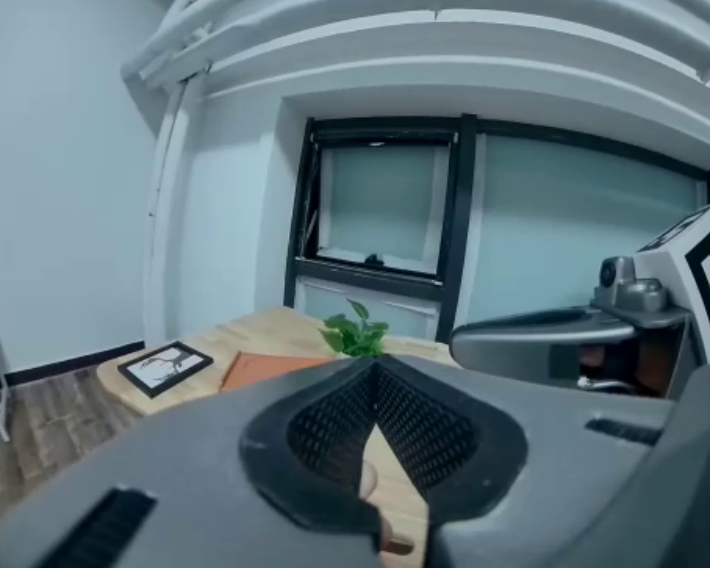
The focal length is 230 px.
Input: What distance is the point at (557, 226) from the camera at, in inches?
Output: 36.6 inches
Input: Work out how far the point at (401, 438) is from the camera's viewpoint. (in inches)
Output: 3.5 inches
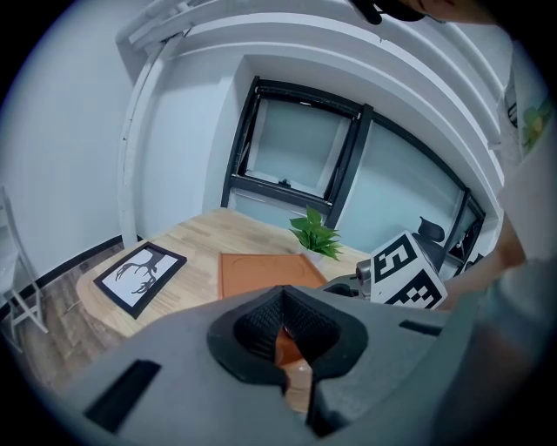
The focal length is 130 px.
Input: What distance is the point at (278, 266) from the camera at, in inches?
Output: 12.5 inches
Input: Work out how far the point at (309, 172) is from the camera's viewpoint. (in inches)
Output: 44.5 inches
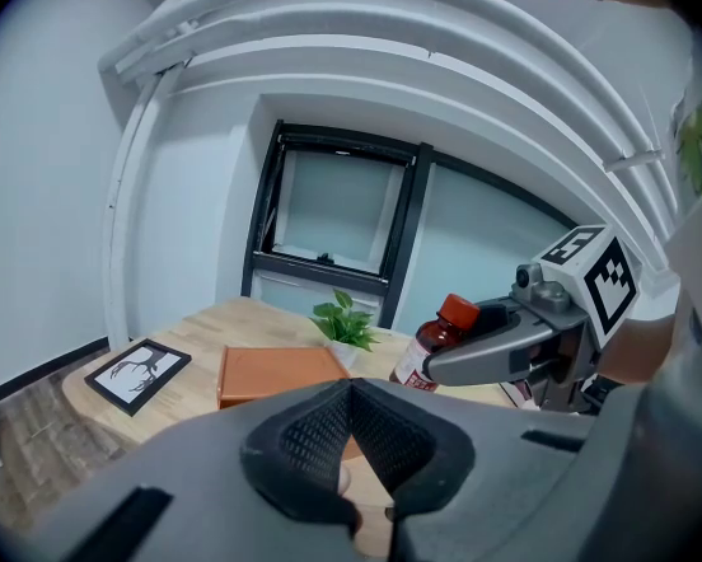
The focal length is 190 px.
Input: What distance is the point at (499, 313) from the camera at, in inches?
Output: 6.4 inches
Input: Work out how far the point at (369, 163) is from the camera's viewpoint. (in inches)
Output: 44.6 inches
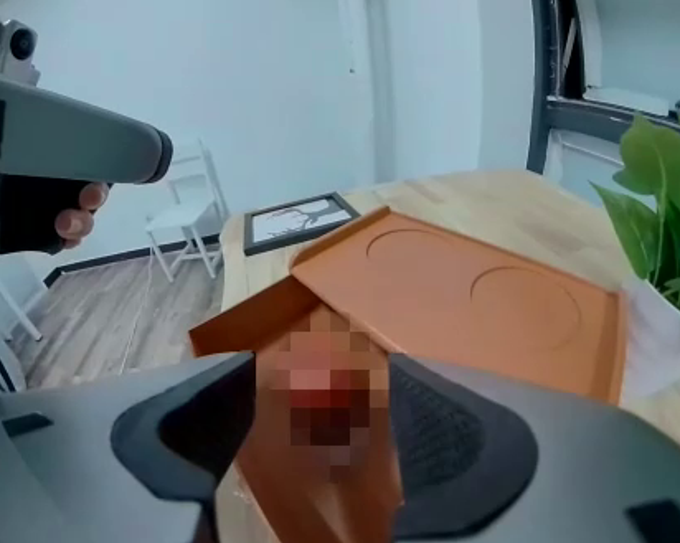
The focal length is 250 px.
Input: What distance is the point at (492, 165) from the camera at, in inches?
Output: 30.2 inches
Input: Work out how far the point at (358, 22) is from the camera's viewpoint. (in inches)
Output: 33.2 inches
